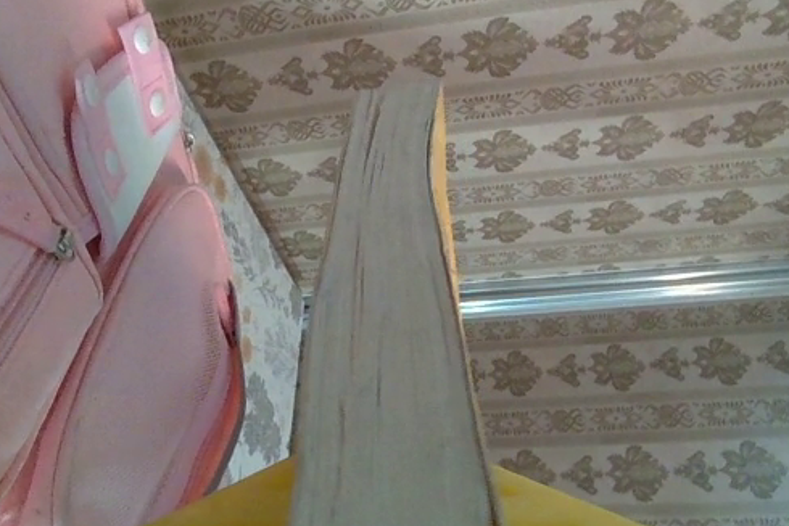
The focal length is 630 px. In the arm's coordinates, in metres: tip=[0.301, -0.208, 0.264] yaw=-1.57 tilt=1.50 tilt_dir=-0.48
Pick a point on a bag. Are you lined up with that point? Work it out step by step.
Bag: pixel (50, 370)
Where the gripper would land if lowered straight down: left of the image
Error right in the image: about 0.074 m
Error up in the image: about 0.065 m
Image right, in the arm's axes = (cos(yaw), sin(yaw)) = (cos(-1.57), sin(-1.57)) = (0.001, -1.000)
Image up, in the arm's axes = (-sin(yaw), cos(yaw)) = (1.000, 0.001)
Move = error right * image right + error up * image up = 0.074 * (0.001, -1.000) + 0.065 * (1.000, 0.001) = (0.065, -0.074) m
New position = tip + move = (0.301, -0.208) + (0.065, -0.074) = (0.366, -0.282) m
Length of the move = sqrt(0.065^2 + (-0.074)^2) = 0.098 m
Lined up (within 0.02 m)? 0.098 >= 0.02, so no
